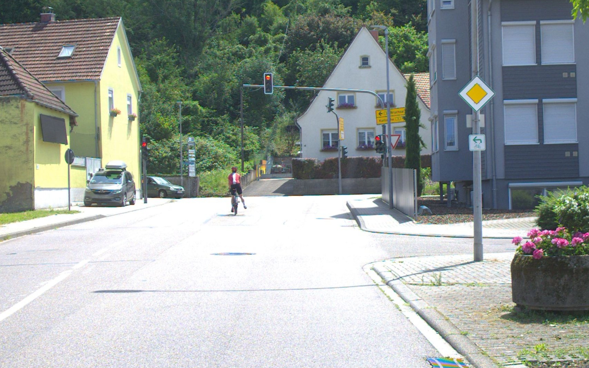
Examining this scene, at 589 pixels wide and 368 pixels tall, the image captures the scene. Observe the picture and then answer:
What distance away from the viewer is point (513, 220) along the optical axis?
32618 mm

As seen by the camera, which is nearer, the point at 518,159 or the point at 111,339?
the point at 111,339

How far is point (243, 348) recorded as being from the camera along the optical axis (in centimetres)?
1020

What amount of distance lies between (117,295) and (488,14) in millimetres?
28585

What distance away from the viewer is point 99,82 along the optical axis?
5905 cm

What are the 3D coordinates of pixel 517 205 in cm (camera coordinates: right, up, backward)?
(748, -72, -3969)

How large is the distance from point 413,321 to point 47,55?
170 feet

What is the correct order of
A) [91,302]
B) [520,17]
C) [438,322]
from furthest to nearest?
[520,17] → [91,302] → [438,322]

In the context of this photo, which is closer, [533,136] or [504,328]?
[504,328]

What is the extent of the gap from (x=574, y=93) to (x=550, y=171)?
267cm

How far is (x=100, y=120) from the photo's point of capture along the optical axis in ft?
194

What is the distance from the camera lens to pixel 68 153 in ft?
168

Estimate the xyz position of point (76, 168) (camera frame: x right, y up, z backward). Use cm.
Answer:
(-966, 70, -5233)

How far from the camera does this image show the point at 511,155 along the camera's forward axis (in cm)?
3968

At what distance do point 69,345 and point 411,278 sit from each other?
23.0 ft

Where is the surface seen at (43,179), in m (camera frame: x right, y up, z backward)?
(-10.27, 0.20, -48.18)

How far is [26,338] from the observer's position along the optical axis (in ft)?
36.0

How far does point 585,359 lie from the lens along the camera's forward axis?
9.21 meters

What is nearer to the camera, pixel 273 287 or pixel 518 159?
pixel 273 287

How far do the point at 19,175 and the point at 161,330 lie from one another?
38.5 meters

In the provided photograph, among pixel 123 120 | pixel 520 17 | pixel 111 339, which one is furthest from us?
pixel 123 120

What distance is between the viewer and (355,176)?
7898 cm

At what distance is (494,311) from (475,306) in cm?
52
